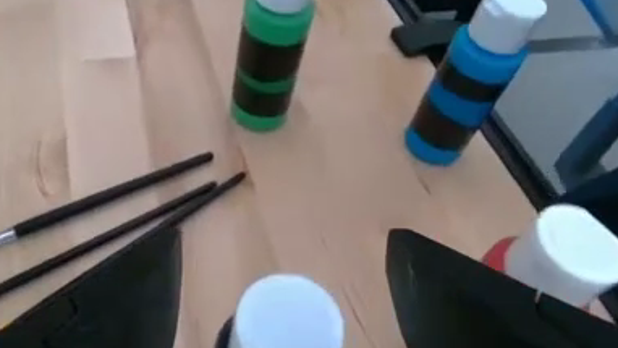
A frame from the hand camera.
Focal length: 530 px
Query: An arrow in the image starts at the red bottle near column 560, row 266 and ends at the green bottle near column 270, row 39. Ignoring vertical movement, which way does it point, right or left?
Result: Left
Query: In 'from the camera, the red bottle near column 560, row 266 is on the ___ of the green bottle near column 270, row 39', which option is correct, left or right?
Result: Right
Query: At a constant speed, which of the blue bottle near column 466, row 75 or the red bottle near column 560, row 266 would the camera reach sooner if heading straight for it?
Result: The red bottle
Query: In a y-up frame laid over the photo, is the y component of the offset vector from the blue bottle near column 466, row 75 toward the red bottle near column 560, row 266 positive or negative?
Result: Negative
